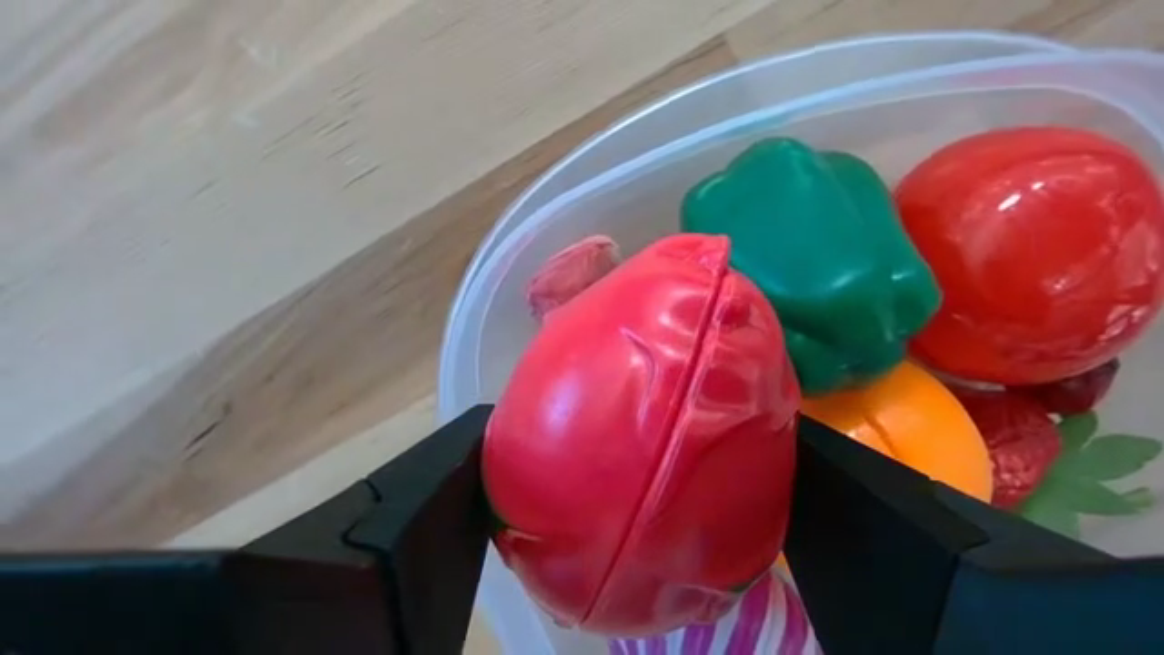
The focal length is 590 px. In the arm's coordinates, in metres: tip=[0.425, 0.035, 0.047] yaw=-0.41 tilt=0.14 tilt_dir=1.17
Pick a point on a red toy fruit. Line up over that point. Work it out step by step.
Red toy fruit: pixel (648, 437)
Going straight down, the gripper lands at: (640, 435)
Gap right in the picture ≈ -0.002 m
Gap up in the picture ≈ 0.013 m
Picture right, in the arm's axes = (cos(yaw), sin(yaw)) = (cos(-0.41), sin(-0.41)) = (0.917, -0.399)
Picture up, in the arm's axes = (-sin(yaw), cos(yaw)) = (0.399, 0.917)
Move = gap right · picture right + gap up · picture up = -0.002 · (0.917, -0.399) + 0.013 · (0.399, 0.917) = (0.003, 0.013) m
Goal = tip + move = (0.425, 0.035) + (0.003, 0.013) = (0.428, 0.048) m
Distance to move = √(0.003² + 0.013²) = 0.013 m
Lined up before the move (within 0.02 m)? 0.013 < 0.02, so yes
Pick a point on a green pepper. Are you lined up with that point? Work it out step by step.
Green pepper: pixel (821, 255)
Going straight down, the gripper lands at: (640, 435)
Gap right in the picture ≈ 0.031 m
Gap up in the picture ≈ 0.033 m
Picture right, in the arm's axes = (cos(yaw), sin(yaw)) = (cos(-0.41), sin(-0.41)) = (0.917, -0.399)
Picture up, in the arm's axes = (-sin(yaw), cos(yaw)) = (0.399, 0.917)
Move = gap right · picture right + gap up · picture up = 0.031 · (0.917, -0.399) + 0.033 · (0.399, 0.917) = (0.042, 0.018) m
Goal = tip + move = (0.425, 0.035) + (0.042, 0.018) = (0.467, 0.053) m
Distance to move = √(0.042² + 0.018²) = 0.046 m
Lined up (within 0.02 m)? 0.046 ≥ 0.02, so no
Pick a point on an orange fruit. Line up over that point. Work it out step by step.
Orange fruit: pixel (903, 428)
Going straight down, the gripper lands at: (640, 435)
Gap right in the picture ≈ 0.050 m
Gap up in the picture ≈ 0.000 m
Picture right, in the arm's axes = (cos(yaw), sin(yaw)) = (cos(-0.41), sin(-0.41)) = (0.917, -0.399)
Picture up, in the arm's axes = (-sin(yaw), cos(yaw)) = (0.399, 0.917)
Move = gap right · picture right + gap up · picture up = 0.050 · (0.917, -0.399) + 0.000 · (0.399, 0.917) = (0.046, -0.020) m
Goal = tip + move = (0.425, 0.035) + (0.046, -0.020) = (0.471, 0.015) m
Distance to move = √(0.046² + (-0.020)²) = 0.050 m
Lined up before the move (within 0.02 m)? 0.050 ≥ 0.02, so no
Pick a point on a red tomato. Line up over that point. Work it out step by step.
Red tomato: pixel (1037, 246)
Going straight down, the gripper lands at: (640, 435)
Gap right in the picture ≈ 0.072 m
Gap up in the picture ≈ 0.035 m
Picture right, in the arm's axes = (cos(yaw), sin(yaw)) = (cos(-0.41), sin(-0.41)) = (0.917, -0.399)
Picture up, in the arm's axes = (-sin(yaw), cos(yaw)) = (0.399, 0.917)
Move = gap right · picture right + gap up · picture up = 0.072 · (0.917, -0.399) + 0.035 · (0.399, 0.917) = (0.080, 0.003) m
Goal = tip + move = (0.425, 0.035) + (0.080, 0.003) = (0.505, 0.038) m
Distance to move = √(0.080² + 0.003²) = 0.080 m
Lined up before the move (within 0.02 m)? 0.080 ≥ 0.02, so no
